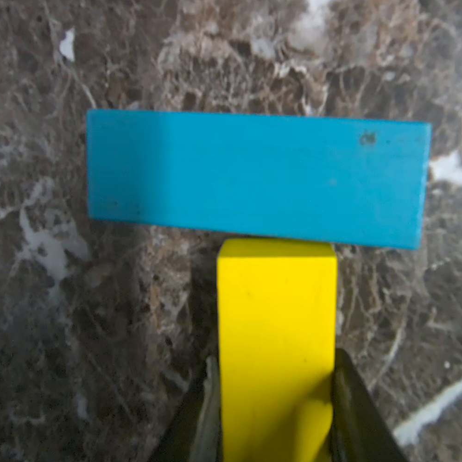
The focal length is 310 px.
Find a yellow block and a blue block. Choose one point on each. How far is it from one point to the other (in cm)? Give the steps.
Yellow block: at (275, 275), depth ≈ 7.6 cm
Blue block: at (285, 177), depth ≈ 7.8 cm
Offset in the image plane ≈ 2.3 cm
Depth offset = 7.8 - 7.6 = 0.2 cm
Total distance = √(offset in the image plane² + depth offset²) = √(2.3² + 0.2²) = 2.3 cm
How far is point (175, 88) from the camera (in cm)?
9.6
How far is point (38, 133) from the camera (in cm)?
10.5
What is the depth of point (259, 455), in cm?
8.3
